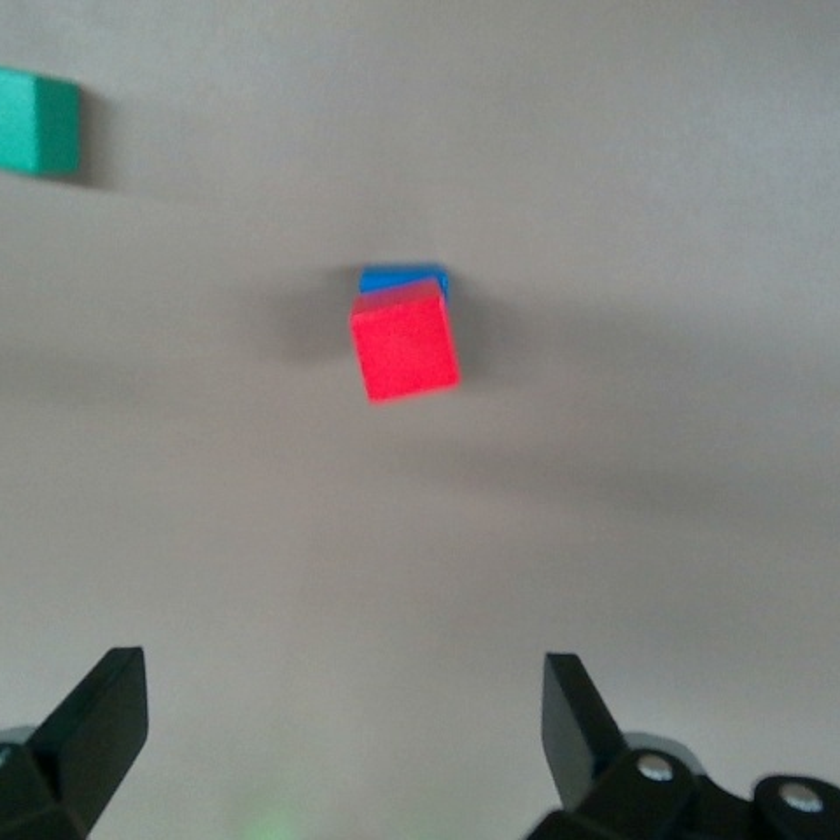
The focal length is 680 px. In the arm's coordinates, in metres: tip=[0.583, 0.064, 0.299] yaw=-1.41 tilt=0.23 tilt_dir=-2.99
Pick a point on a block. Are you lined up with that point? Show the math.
Block: pixel (9, 118)
Where the gripper would land: (372, 400)
Gap right in the image ≈ -0.187 m
Gap up in the image ≈ 0.143 m
Image right, in the arm's axes = (cos(yaw), sin(yaw)) = (cos(-1.41), sin(-1.41)) = (0.160, -0.987)
Image up, in the arm's axes = (-sin(yaw), cos(yaw)) = (0.987, 0.160)
Move = gap right · image right + gap up · image up = -0.187 · (0.160, -0.987) + 0.143 · (0.987, 0.160) = (0.111, 0.207) m
Goal = tip + move = (0.583, 0.064) + (0.111, 0.207) = (0.694, 0.271) m
Distance to move = √(0.111² + 0.207²) = 0.235 m
Lined up (within 0.02 m)? 0.235 ≥ 0.02, so no
